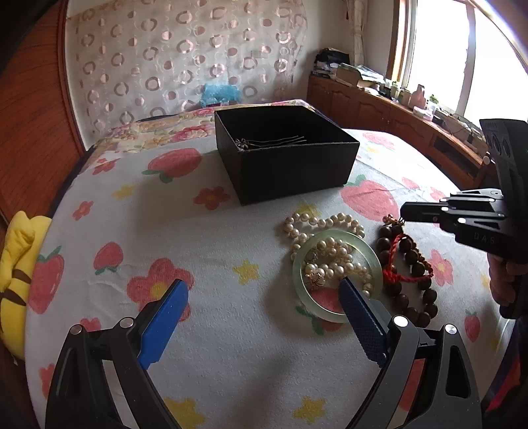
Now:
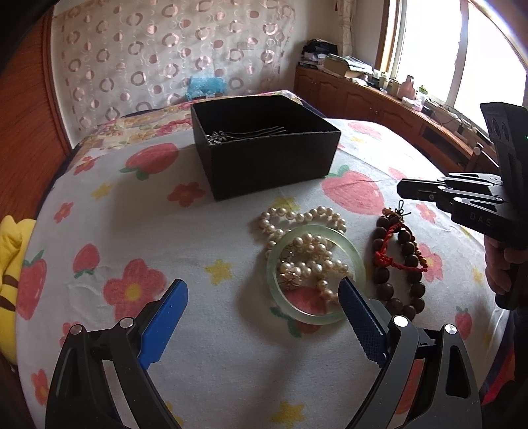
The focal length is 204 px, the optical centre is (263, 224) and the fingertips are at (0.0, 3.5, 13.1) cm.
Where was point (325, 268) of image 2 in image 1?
[347, 269]
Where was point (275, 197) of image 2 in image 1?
[298, 203]
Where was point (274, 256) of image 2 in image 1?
[299, 258]
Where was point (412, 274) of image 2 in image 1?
[420, 283]
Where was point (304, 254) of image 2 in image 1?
[327, 257]
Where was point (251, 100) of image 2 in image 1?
[271, 109]
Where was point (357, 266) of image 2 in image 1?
[375, 269]
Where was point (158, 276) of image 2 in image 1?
[185, 275]
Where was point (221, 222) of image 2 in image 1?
[247, 226]
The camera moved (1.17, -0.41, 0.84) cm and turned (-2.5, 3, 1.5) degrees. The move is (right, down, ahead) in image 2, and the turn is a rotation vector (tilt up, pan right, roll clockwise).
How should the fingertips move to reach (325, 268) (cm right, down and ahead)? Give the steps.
Same point in image 1: (347, 269)
Lens distortion: too large to triangulate
Estimated depth ≈ 13.3 cm
Right of the camera ≈ 4.3 cm
Down from the camera ≈ 3.0 cm
Offset = (right, down, depth) - fingertips = (4.3, 3.0, 13.3) - (0.0, 3.5, 13.1) = (4.3, -0.5, 0.2) cm
Would closing now pinch that exact spot? maybe
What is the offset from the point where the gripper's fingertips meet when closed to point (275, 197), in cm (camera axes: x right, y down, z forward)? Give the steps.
Same point in image 1: (298, 203)
Lens distortion: small
Without the rotation = (298, 203) rotated by (2.5, -3, -1.5) degrees = (287, 193)
Disparity in x = 287 - 275 = 12 px
Pixels from centre = 287 - 263 = 24 px
Depth = (focal length * move right - pixels from centre * move ahead) / disparity = (204 * 1.17 - 24 * 0.84) / 12 = (238.68 - 20.16) / 12 = 218.52 / 12 = 18.2 cm
Right of the camera = (x - centre x) * depth / focal length = (275 - 263) * 18.2 / 204 = 1.1 cm
Down from the camera = (y - centre y) * depth / focal length = (197 - 224) * 18.2 / 204 = -2.4 cm
Offset = (right, down, depth) - fingertips = (1.1, -2.4, 18.2) - (0.0, 3.5, 13.1) = (1.1, -5.9, 5.1) cm
Would closing now pinch that exact spot? no
